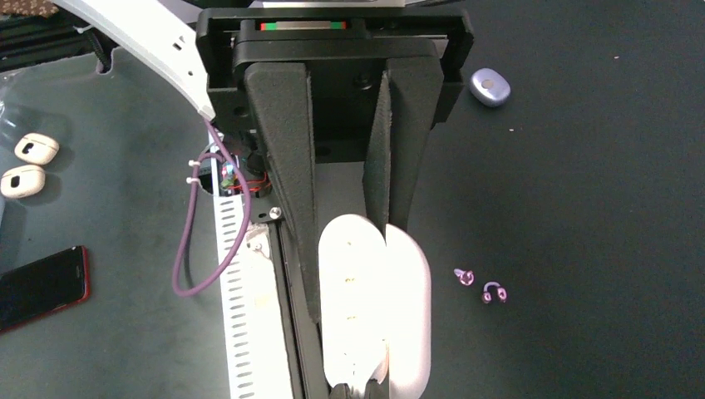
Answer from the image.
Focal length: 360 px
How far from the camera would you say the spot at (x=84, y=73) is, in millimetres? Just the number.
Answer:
613
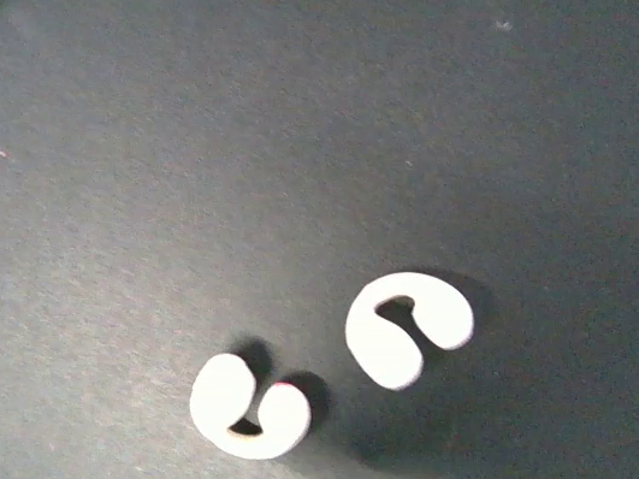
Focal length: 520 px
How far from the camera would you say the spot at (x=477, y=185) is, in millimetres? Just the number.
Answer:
126
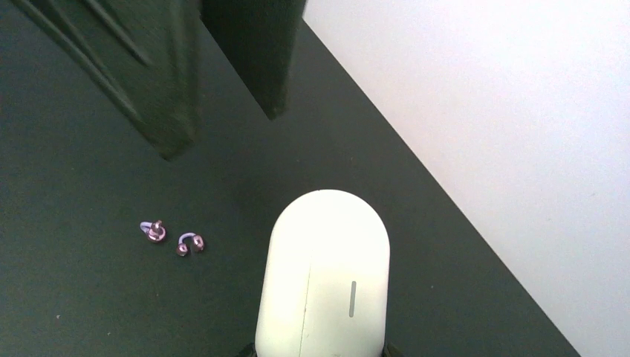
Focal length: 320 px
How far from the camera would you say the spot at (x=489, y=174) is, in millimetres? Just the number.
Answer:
628
